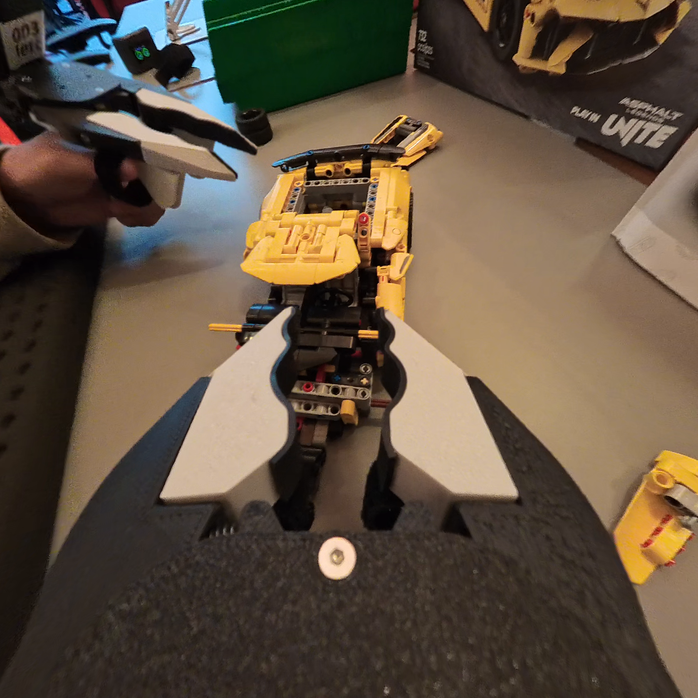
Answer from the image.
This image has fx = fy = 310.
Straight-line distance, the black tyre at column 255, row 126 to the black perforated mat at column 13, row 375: 373 mm.
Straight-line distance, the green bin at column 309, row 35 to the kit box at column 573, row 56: 317 mm.
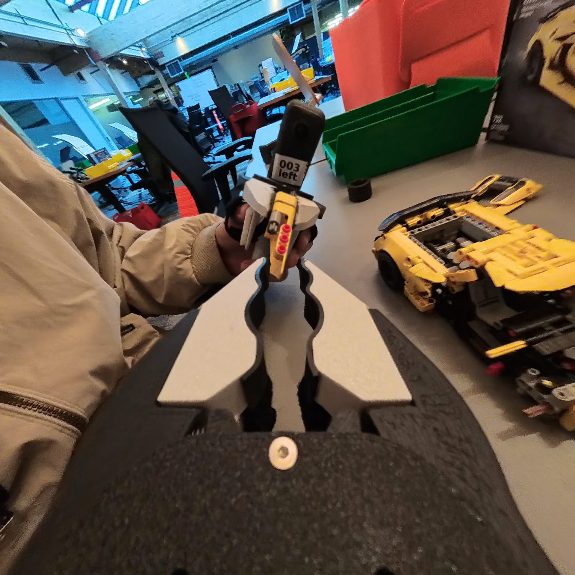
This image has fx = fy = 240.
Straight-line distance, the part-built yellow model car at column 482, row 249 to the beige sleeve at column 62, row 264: 383 mm.
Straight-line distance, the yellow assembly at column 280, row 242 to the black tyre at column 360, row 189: 359 mm.
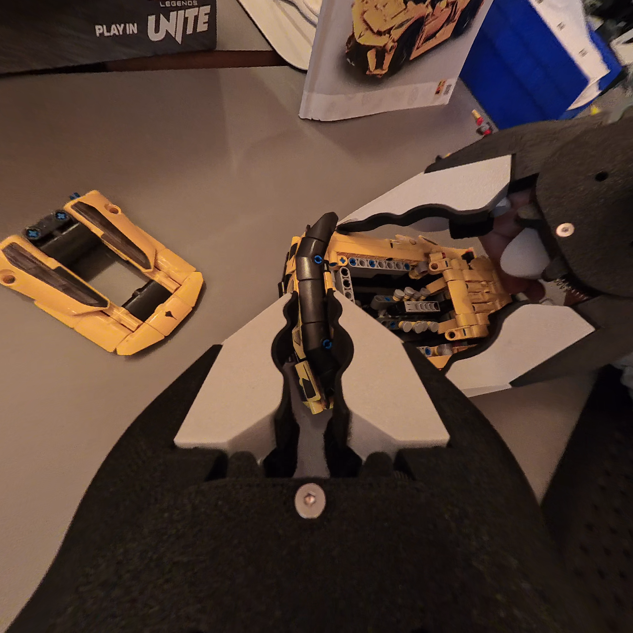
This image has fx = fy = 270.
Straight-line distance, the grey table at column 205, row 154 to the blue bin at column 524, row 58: 466 mm.
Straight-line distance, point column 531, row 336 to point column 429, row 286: 86 mm.
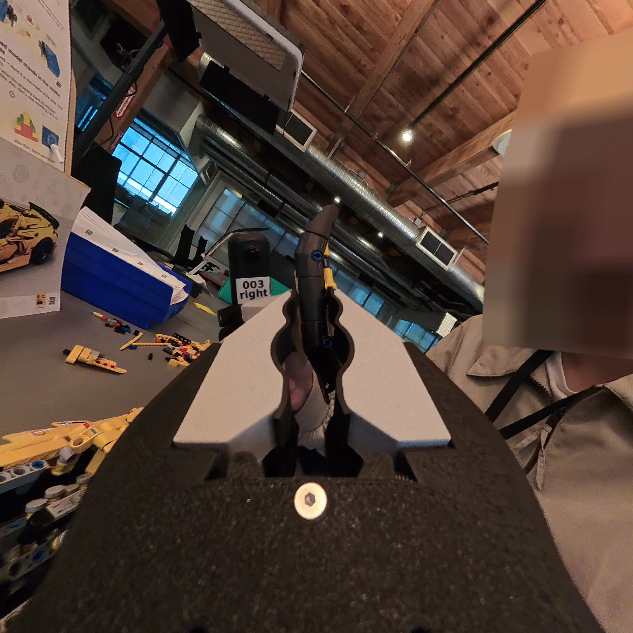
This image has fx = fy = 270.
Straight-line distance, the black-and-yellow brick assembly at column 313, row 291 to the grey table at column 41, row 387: 303 mm.
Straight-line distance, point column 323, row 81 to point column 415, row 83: 1252 mm.
